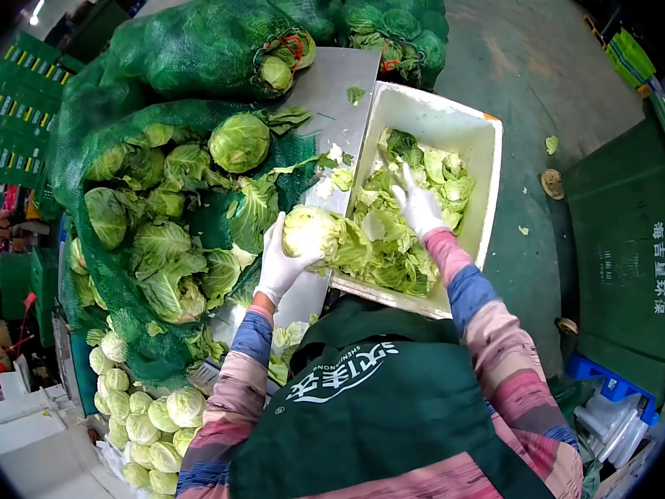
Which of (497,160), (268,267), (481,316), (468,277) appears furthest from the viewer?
(497,160)

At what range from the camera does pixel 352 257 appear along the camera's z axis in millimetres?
583

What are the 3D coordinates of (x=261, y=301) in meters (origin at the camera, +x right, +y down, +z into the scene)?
(-0.116, 0.085, 0.401)

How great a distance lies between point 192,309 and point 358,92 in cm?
69.0

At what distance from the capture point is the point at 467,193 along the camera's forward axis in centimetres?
83.1

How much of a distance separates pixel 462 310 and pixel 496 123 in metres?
0.67

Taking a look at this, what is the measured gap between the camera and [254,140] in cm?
51.0

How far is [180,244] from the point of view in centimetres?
53.4

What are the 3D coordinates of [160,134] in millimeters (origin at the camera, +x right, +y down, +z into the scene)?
(-391, -268, 442)

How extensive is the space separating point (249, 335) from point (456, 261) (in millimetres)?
340

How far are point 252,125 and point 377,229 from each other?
1.460 ft

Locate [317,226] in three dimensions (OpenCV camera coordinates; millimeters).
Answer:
(-28, -42, 463)

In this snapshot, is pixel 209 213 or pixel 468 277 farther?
pixel 209 213

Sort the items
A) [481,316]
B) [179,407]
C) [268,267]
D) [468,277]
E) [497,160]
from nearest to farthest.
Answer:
[481,316] < [468,277] < [268,267] < [179,407] < [497,160]

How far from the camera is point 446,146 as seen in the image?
3.049 ft

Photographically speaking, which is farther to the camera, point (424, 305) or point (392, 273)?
point (392, 273)

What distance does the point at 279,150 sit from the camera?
0.56 metres

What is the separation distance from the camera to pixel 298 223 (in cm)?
46.1

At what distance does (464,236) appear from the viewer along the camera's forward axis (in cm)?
77.6

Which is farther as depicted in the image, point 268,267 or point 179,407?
point 179,407

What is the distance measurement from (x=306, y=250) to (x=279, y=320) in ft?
0.72

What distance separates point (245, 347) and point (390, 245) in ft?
1.73

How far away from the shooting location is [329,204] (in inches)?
23.43
